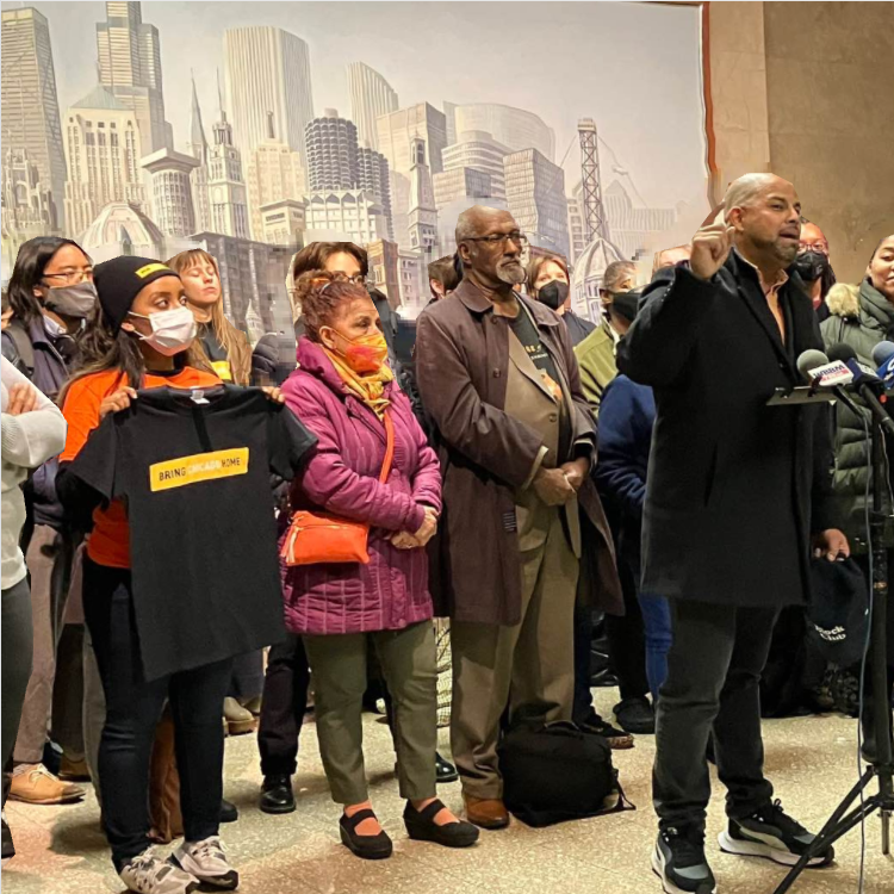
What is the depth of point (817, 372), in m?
2.89
